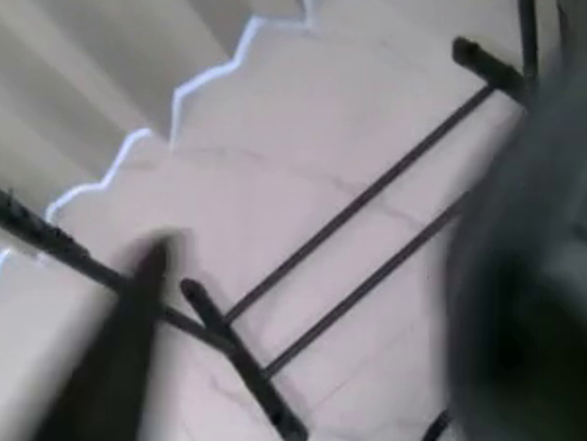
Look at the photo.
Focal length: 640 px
**Question:** Relative to the camera, is the point at (365,51) farther off than the point at (422,404)? (yes/no)
**Answer:** yes

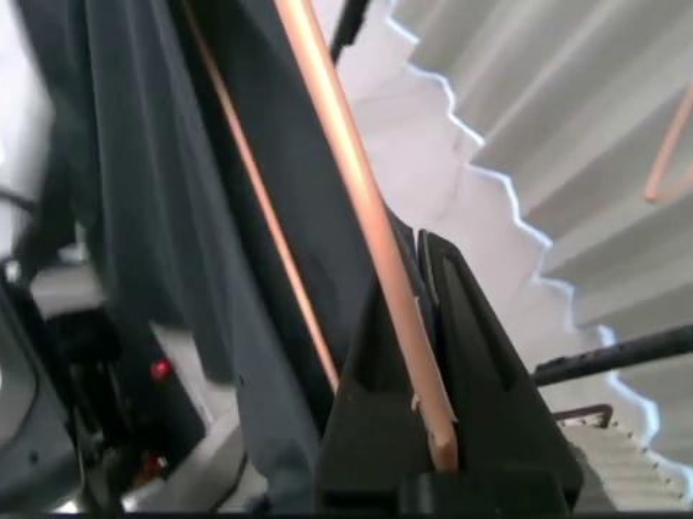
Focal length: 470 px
**Question:** Relative to the camera, is the point at (19,159) farther off than the point at (465,214)? (yes/no)
**Answer:** no

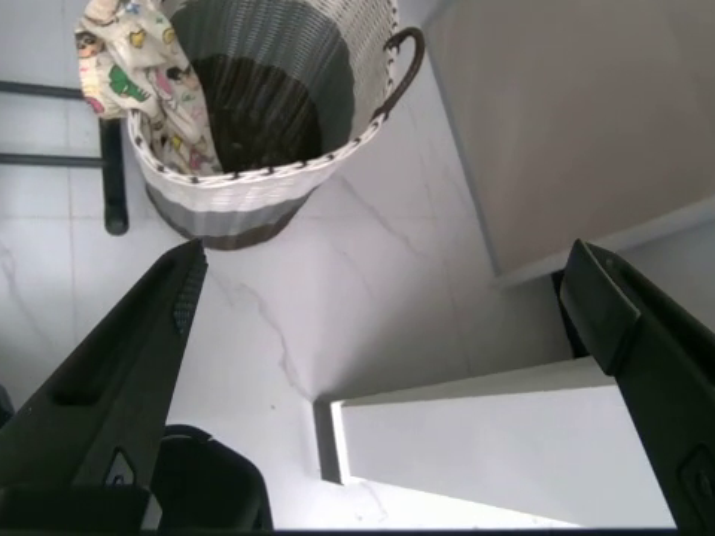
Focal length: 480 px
**Question:** Relative to the camera, is the point at (428,246) farther off than the point at (133,78)? (yes/no)
**Answer:** yes

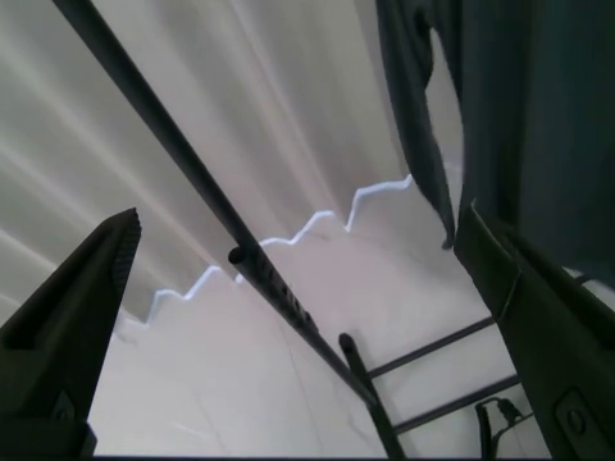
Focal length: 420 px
**Question:** Relative to the camera, is the point at (467,398) farther off than the point at (344,173)? (yes/no)
**Answer:** no

